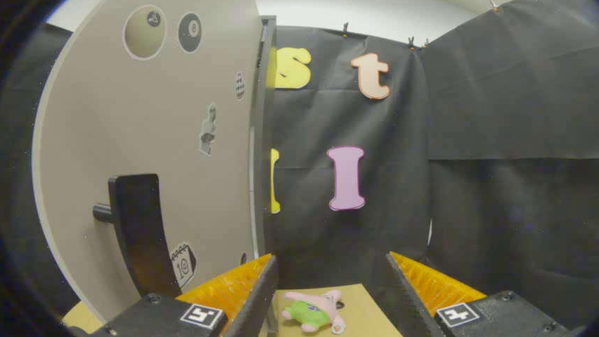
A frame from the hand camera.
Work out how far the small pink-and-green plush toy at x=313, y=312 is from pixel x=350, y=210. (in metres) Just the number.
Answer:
0.570
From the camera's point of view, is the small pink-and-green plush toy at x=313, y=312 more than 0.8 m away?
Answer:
No
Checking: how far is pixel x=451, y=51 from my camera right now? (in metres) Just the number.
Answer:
0.772
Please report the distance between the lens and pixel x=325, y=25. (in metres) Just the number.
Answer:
1.074
